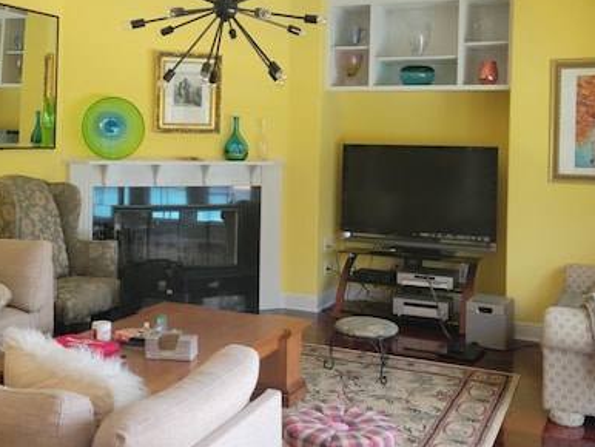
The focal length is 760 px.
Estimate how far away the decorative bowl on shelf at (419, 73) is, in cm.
610.9
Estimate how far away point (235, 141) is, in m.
6.219
